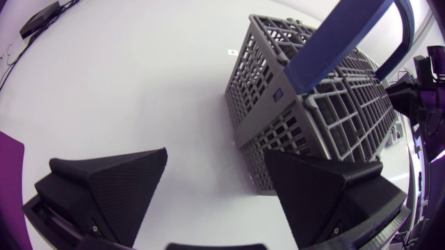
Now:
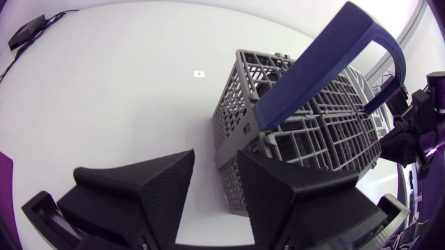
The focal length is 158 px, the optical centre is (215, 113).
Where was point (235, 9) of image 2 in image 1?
out of view
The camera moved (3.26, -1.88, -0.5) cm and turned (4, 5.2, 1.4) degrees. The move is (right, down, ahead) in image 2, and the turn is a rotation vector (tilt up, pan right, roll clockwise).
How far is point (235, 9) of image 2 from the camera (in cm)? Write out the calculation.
Same point in image 1: out of view, so can't triangulate
Depth ≈ 50.9 cm
